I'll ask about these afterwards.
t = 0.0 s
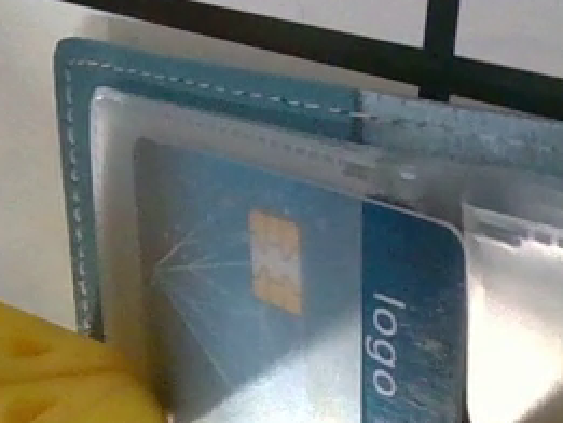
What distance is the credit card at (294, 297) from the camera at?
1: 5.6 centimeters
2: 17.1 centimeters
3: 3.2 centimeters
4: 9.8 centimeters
4

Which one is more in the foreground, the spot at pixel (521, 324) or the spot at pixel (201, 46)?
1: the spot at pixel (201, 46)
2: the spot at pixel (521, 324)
2

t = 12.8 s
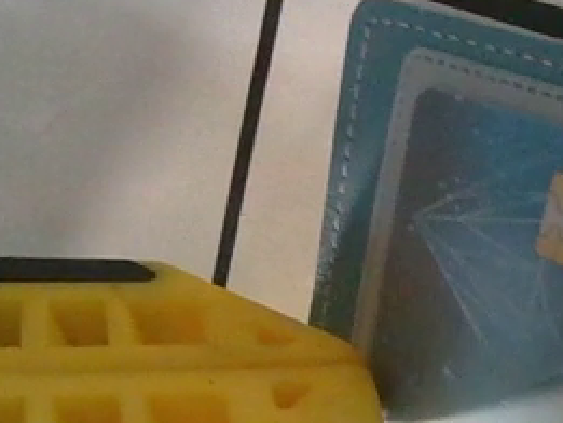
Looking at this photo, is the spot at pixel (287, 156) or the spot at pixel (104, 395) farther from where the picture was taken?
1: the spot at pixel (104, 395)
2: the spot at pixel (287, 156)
2

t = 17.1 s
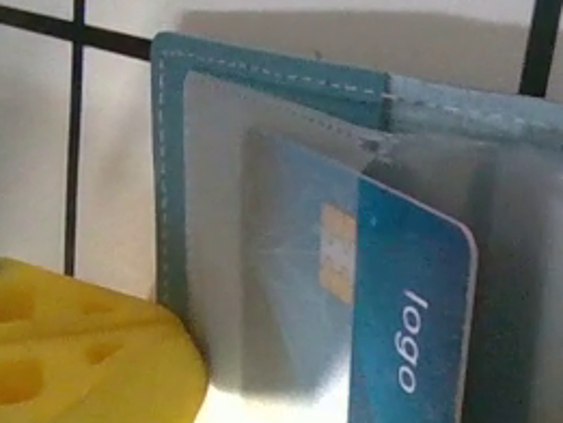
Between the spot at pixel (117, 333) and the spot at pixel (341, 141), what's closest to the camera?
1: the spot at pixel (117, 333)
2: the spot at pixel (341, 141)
2

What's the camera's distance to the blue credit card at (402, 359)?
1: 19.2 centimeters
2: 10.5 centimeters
2

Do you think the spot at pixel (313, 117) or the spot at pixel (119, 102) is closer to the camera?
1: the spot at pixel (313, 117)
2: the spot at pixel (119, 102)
1

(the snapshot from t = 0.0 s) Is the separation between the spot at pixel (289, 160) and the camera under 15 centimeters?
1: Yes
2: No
1

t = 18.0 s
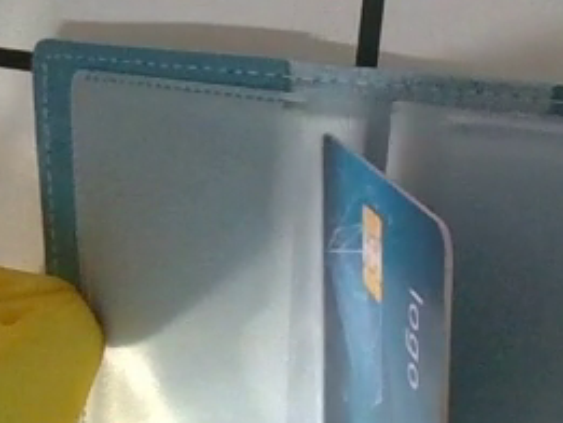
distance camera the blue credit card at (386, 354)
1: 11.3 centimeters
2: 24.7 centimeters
1

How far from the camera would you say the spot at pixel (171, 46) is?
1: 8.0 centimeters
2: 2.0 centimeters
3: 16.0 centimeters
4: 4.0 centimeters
3

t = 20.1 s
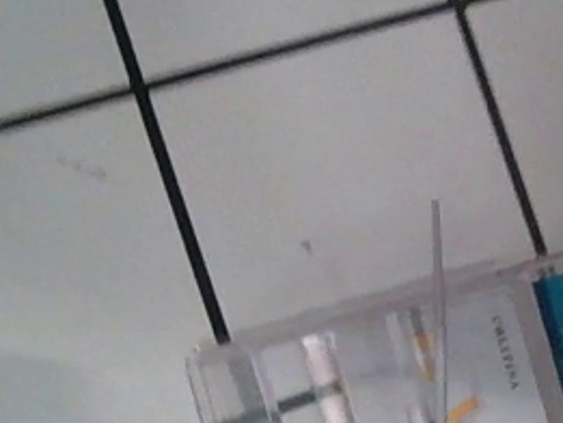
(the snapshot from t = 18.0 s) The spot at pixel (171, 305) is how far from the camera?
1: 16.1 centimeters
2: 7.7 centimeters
1

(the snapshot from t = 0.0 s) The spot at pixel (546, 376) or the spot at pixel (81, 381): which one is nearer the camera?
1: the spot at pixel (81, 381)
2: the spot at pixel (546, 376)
2

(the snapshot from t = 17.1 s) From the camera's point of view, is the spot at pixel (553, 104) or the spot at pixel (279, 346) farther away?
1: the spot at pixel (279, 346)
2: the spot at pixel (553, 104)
1

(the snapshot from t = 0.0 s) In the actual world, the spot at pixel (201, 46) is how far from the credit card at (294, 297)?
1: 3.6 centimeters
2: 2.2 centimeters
1

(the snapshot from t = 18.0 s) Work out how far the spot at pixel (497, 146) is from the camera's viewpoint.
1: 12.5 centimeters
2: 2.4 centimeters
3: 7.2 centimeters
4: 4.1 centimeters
1

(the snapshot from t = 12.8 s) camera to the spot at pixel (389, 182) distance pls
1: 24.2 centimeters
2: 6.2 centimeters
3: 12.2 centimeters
3

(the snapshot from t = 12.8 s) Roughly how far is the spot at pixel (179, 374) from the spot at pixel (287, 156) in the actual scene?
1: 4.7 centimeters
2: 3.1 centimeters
1

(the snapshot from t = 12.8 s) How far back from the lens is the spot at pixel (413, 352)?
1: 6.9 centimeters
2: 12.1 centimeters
2

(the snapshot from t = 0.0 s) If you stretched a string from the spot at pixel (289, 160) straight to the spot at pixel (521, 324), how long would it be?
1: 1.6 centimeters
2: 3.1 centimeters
2

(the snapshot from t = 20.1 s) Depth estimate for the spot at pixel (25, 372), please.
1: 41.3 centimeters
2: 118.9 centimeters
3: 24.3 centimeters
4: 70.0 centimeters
3

